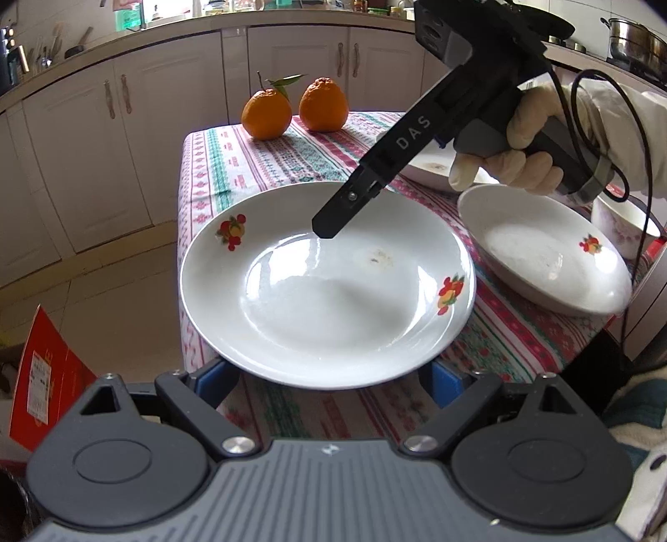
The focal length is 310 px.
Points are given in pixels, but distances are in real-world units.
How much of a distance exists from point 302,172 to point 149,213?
0.955 m

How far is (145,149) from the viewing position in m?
0.867

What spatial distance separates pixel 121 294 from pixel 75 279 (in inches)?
12.87

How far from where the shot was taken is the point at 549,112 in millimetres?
136

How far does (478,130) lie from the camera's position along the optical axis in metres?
0.162

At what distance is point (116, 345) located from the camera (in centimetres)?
80.3

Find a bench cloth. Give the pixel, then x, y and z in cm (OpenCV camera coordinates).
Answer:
(258, 166), at (-8.9, -14.1, 36.1)

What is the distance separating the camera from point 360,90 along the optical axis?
1069 mm

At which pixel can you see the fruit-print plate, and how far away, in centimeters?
[325, 292], 18.4 centimeters

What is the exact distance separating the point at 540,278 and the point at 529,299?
41mm

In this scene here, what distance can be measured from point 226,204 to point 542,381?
29.3 cm

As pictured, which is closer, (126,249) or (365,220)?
(365,220)

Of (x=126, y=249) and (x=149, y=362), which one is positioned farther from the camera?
(x=126, y=249)

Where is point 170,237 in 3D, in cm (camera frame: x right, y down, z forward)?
(-64.6, -17.5, 112.9)

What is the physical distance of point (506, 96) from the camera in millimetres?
140

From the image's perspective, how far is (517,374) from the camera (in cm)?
15.7

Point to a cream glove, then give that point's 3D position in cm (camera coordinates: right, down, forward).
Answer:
(517, 166), at (11.9, -7.3, 16.4)

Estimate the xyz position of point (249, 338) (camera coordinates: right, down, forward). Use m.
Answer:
(-0.041, 0.030, 0.154)

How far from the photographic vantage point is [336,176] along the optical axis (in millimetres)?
342
